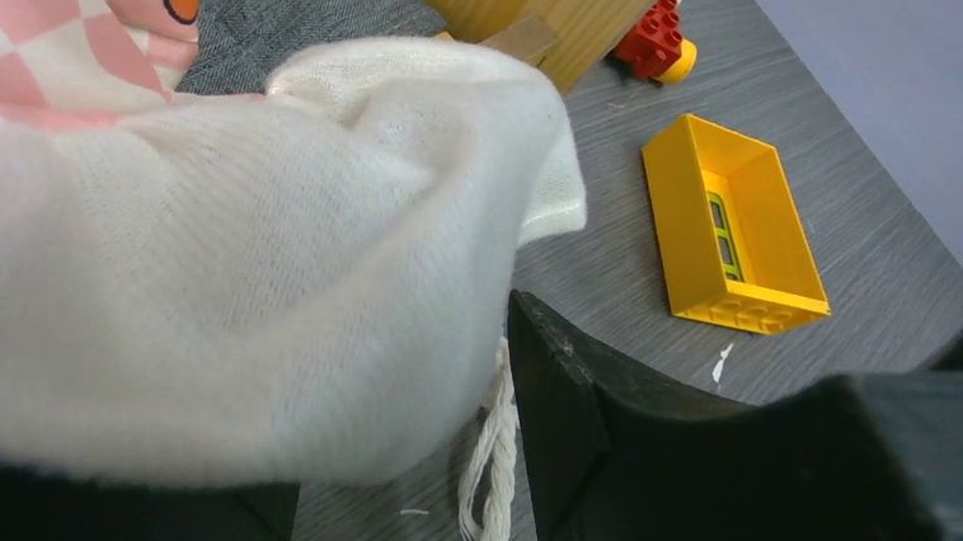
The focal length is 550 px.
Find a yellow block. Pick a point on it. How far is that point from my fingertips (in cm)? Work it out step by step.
Where the fingertips would meet: pixel (414, 305), depth ~ 14.9 cm
Yellow block: pixel (722, 281), depth ~ 22.9 cm
Forward = object depth - fingertip depth = 22.9 - 14.9 = 8.0 cm
Right of the fingertips ~ 12.8 cm
Down from the fingertips ~ 0.0 cm
Straight-line distance = sqrt(forward**2 + right**2 + down**2) = sqrt(8.0**2 + 12.8**2 + 0.0**2) = 15.1 cm
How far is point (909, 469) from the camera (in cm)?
3.2
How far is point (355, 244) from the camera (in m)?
0.069
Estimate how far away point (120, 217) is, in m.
0.062
